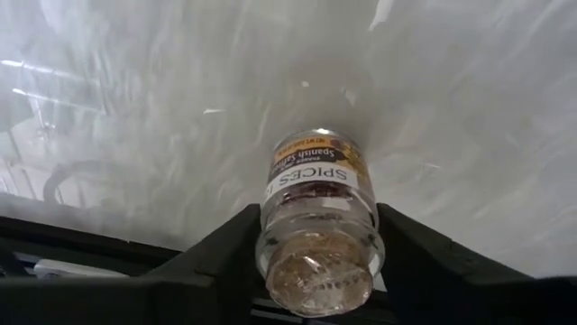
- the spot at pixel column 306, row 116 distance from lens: 11.4 centimeters.
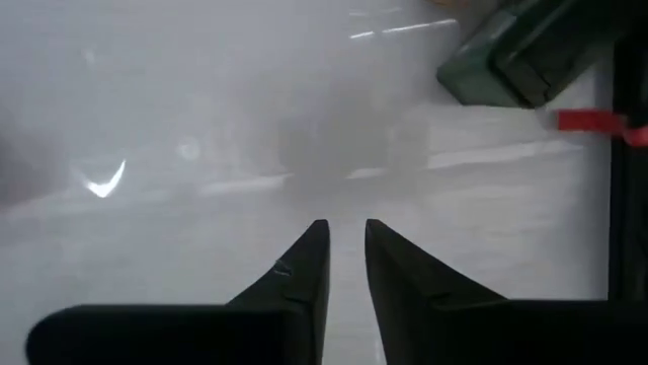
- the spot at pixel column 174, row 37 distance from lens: 22.3 centimeters.
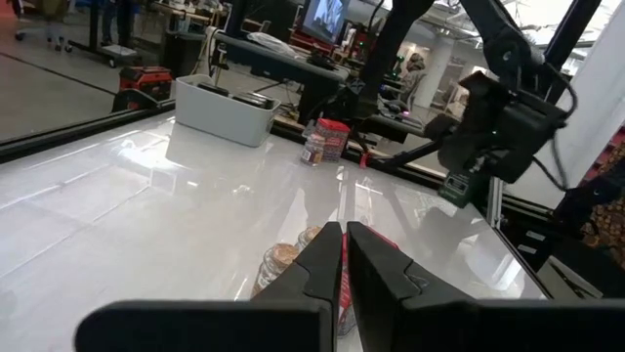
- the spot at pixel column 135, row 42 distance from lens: 377.3 centimeters.
